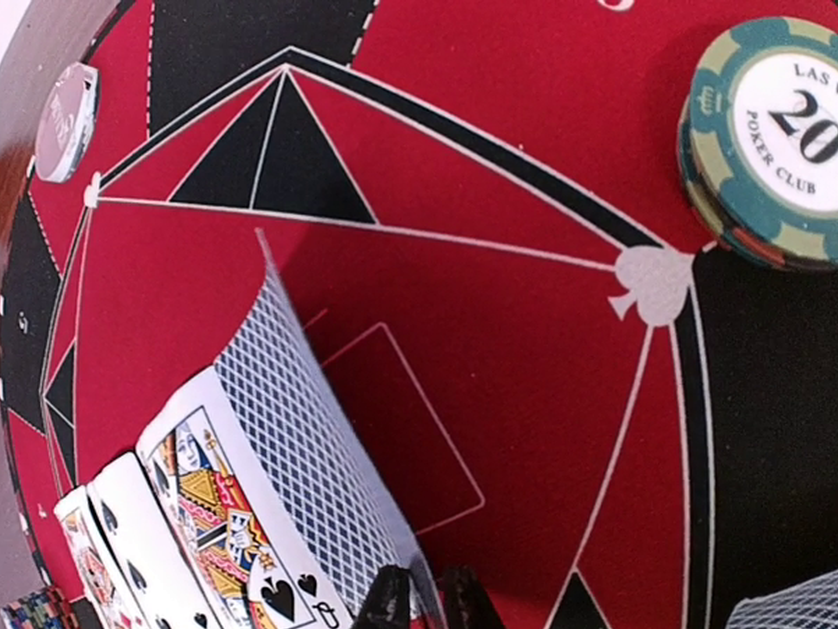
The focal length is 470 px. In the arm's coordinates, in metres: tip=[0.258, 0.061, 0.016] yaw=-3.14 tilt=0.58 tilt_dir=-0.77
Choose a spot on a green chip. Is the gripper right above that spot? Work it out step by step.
Green chip: pixel (775, 82)
Spot straight below the gripper: (427, 583)
Gap right in the picture ≈ 0.066 m
Gap up in the picture ≈ 0.092 m
Picture right, in the arm's axes = (cos(yaw), sin(yaw)) = (cos(-3.14), sin(-3.14)) = (-1.000, -0.002)
Picture up, in the arm's axes = (-sin(yaw), cos(yaw)) = (0.002, -1.000)
Move = gap right · picture right + gap up · picture up = 0.066 · (-1.000, -0.002) + 0.092 · (0.002, -1.000) = (-0.066, -0.092) m
New position = tip + move = (0.258, 0.061) + (-0.066, -0.092) = (0.192, -0.031) m
Distance to move = √((-0.066)² + (-0.092)²) = 0.113 m
Lined up (within 0.02 m)? 0.113 ≥ 0.02, so no
